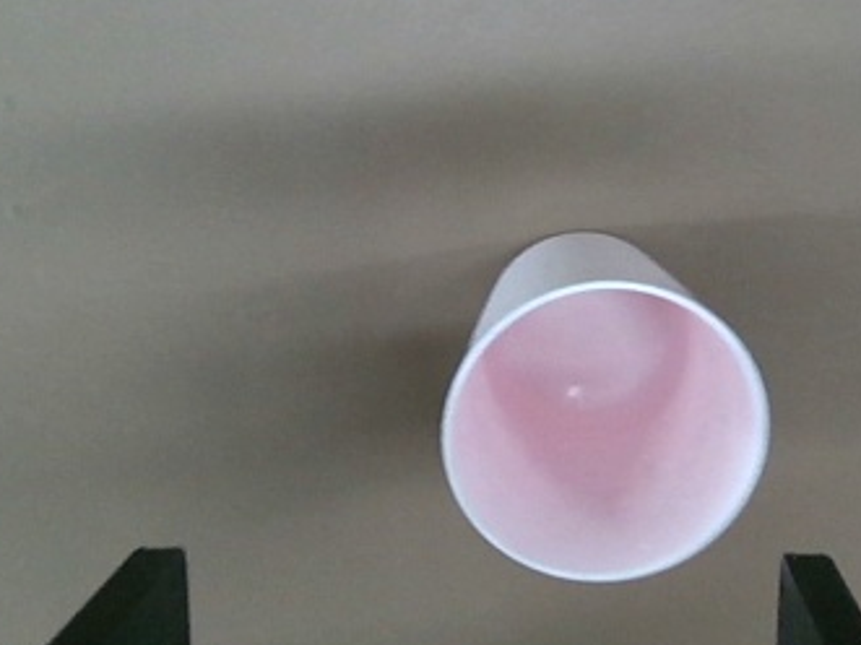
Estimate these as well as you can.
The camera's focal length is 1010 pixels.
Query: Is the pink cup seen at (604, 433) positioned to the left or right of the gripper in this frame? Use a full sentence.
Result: Relative to the gripper, the pink cup seen at (604, 433) is on the right.
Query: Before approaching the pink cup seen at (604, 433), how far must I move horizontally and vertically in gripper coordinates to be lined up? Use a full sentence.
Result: To center the pink cup seen at (604, 433) on the tool axis, the gripper moves 2.6cm right and 2.1cm down.
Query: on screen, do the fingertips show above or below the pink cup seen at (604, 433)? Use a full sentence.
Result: In the picture, the fingertips are below the pink cup seen at (604, 433).
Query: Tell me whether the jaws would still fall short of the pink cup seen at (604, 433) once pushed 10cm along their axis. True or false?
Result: true
